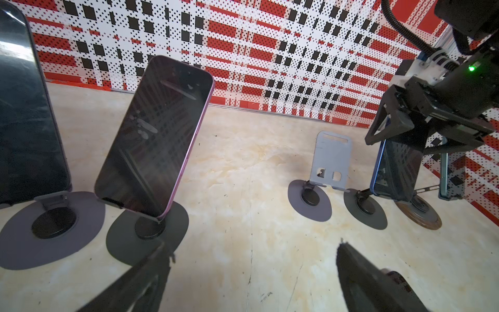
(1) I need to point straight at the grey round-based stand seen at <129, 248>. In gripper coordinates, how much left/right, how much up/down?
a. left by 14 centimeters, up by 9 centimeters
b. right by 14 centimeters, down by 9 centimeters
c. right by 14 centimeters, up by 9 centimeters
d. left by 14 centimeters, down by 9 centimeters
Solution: d
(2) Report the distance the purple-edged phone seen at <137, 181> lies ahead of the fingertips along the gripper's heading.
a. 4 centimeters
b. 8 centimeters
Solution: b
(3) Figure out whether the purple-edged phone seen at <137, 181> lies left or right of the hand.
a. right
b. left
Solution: b
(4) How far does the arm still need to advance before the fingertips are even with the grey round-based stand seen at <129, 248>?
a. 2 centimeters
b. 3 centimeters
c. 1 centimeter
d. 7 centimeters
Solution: d
